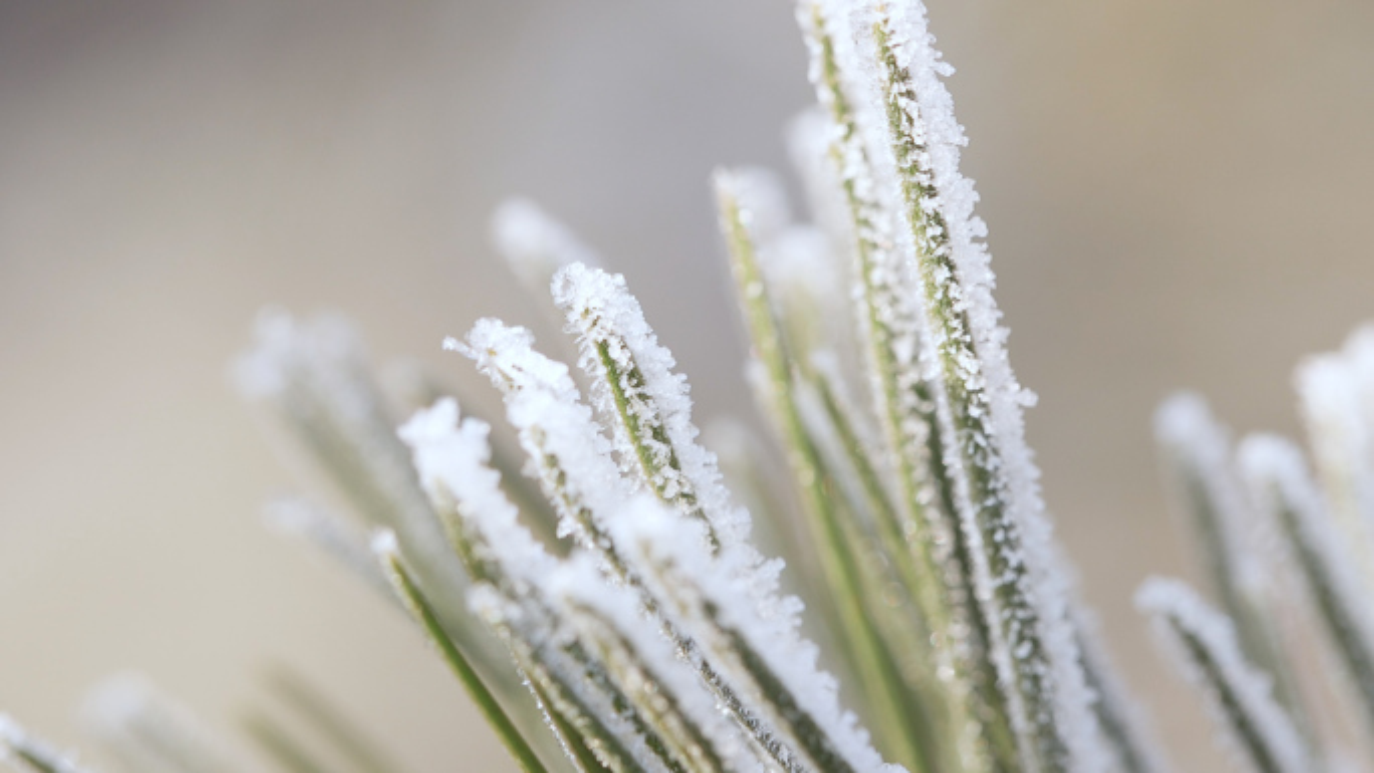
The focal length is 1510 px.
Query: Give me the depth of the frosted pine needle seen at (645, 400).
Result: 2.4 inches or so.
